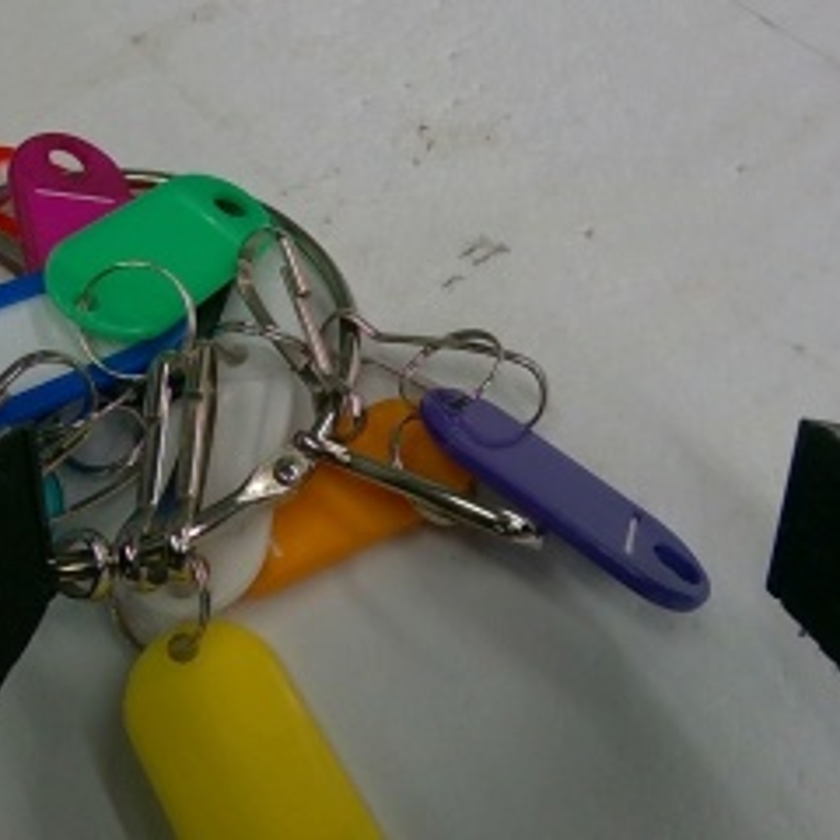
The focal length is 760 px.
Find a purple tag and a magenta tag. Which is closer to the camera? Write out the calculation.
Purple tag: at (526, 470), depth ≈ 10.6 cm
Magenta tag: at (68, 183), depth ≈ 13.4 cm
Comparison: 10.6 < 13.4
Closer: purple tag
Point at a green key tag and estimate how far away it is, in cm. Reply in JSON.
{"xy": [145, 260], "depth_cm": 12.2}
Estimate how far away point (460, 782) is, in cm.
9.9
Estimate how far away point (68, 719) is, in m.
0.10
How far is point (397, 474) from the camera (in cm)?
10.8
